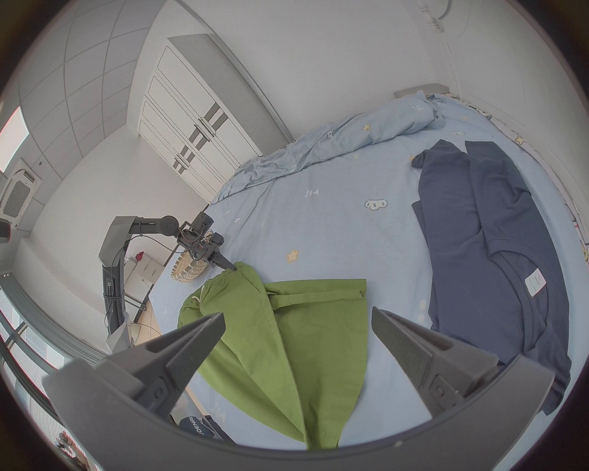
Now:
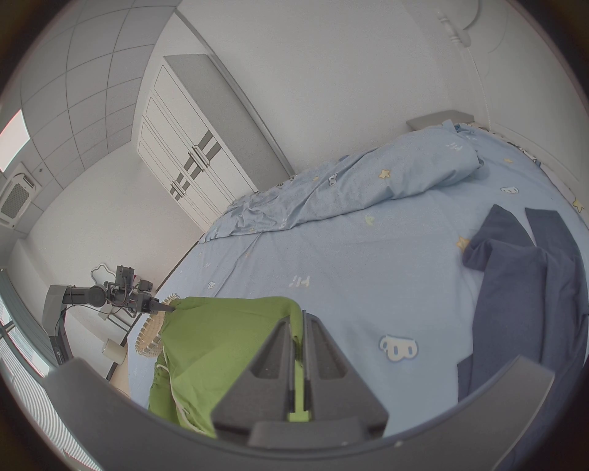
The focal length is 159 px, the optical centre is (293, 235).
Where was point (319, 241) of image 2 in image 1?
[323, 172]
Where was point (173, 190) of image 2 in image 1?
[176, 164]
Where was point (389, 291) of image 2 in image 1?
[368, 183]
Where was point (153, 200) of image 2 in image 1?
[157, 175]
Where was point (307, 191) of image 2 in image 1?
[311, 144]
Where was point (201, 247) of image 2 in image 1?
[214, 206]
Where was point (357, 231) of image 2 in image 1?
[348, 162]
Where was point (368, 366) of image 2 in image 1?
[360, 215]
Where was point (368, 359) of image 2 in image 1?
[360, 212]
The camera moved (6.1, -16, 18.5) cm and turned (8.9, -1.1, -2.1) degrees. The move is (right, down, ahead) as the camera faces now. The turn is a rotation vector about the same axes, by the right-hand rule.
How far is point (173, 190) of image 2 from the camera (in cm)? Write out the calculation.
Same point in image 1: (176, 164)
Lens distortion: too large to triangulate
Depth ≈ 183.8 cm
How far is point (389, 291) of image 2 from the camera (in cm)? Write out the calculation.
Same point in image 1: (368, 183)
Lens distortion: too large to triangulate
Depth ≈ 22.4 cm
